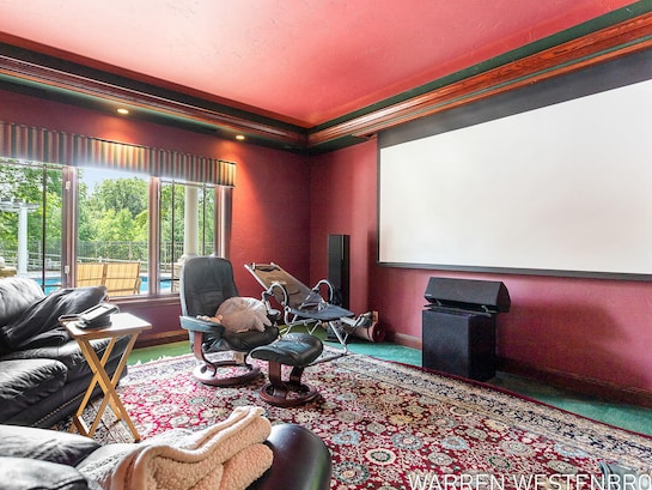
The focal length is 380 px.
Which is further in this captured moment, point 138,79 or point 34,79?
point 138,79

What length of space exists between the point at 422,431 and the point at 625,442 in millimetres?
1211

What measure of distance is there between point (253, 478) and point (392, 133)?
4547 millimetres

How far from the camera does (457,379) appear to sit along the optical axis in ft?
11.4

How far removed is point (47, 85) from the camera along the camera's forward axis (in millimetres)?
3430

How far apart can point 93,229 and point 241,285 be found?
6.51ft

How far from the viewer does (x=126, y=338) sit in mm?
3087

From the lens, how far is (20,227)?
3.80m

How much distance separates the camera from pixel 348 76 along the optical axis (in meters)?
4.03

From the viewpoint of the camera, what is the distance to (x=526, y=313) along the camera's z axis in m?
3.70

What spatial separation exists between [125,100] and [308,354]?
10.5 ft

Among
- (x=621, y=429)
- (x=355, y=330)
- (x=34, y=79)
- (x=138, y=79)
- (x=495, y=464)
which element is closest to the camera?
(x=495, y=464)

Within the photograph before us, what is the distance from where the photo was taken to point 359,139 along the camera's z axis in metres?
5.22

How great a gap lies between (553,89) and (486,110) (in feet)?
1.99

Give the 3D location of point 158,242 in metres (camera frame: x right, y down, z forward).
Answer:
(-2.12, -0.03, 4.67)

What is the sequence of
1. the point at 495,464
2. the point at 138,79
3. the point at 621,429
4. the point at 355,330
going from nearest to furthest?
the point at 495,464, the point at 621,429, the point at 138,79, the point at 355,330

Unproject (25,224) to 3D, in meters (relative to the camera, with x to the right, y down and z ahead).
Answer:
(-3.17, -0.21, 3.82)

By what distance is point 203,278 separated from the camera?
3577 mm

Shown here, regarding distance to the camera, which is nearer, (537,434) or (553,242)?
(537,434)

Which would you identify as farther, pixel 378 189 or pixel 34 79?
pixel 378 189

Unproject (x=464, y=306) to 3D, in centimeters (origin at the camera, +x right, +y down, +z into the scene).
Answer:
(135, 60, 376)

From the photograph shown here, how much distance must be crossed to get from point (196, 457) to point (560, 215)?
367 cm

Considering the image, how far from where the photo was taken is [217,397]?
2.94 metres
